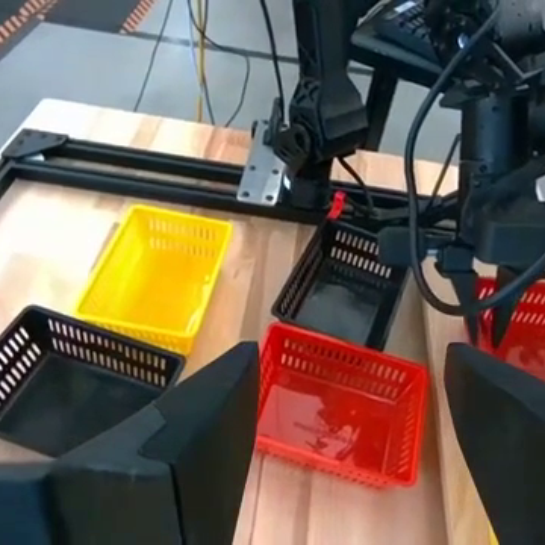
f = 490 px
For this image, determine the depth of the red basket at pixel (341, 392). 48.1cm
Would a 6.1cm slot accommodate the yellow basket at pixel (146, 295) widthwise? No
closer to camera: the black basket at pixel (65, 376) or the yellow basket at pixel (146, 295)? The black basket
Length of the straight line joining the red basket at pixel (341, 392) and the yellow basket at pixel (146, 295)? 23.1cm
